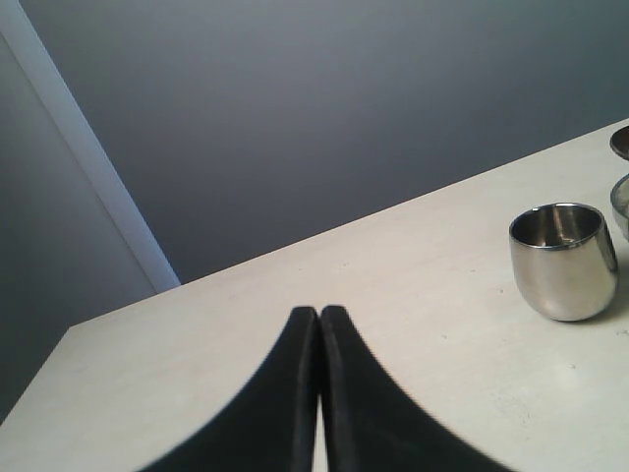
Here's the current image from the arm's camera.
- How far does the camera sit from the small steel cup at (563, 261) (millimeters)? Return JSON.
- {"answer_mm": 372}
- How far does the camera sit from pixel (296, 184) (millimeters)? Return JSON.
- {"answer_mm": 965}
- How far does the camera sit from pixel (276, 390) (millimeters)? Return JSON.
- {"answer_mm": 79}
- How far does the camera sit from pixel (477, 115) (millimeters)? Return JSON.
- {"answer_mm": 933}
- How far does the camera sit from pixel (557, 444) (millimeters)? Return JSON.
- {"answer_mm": 319}
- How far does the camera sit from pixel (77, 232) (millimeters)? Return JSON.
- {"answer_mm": 973}
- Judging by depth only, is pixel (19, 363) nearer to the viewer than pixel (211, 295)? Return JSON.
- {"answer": false}
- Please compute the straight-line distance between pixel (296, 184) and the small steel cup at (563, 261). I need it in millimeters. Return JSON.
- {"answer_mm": 641}
